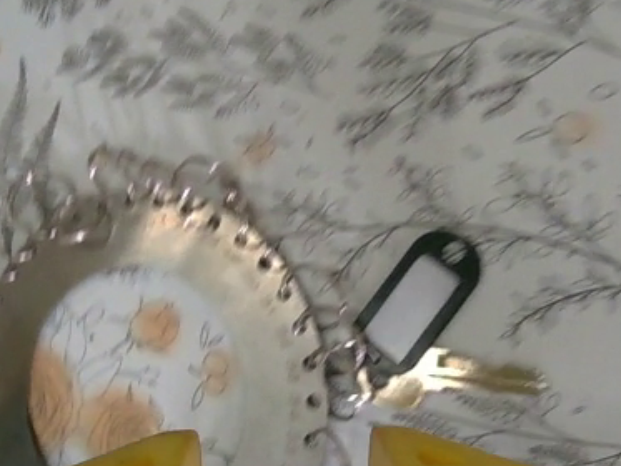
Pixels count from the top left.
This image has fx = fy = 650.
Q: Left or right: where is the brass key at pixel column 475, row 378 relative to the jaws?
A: Right
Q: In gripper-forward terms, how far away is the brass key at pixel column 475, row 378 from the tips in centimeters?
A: Roughly 7.8 cm
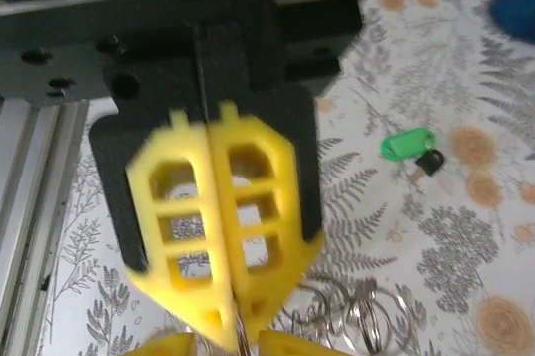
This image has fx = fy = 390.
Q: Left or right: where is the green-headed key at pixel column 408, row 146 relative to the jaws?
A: Right
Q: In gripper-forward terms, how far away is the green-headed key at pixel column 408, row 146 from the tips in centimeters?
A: Roughly 23.4 cm
